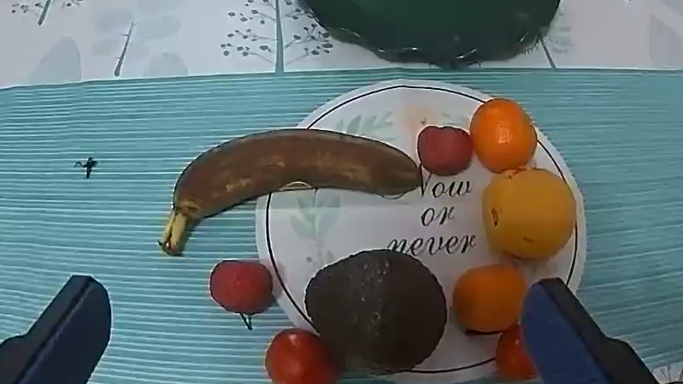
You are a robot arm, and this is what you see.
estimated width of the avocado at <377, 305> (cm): 6.0
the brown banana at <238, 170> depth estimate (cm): 29.9
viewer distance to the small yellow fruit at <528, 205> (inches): 10.1
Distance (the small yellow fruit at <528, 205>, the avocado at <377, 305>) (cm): 9.7
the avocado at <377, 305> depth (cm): 23.0
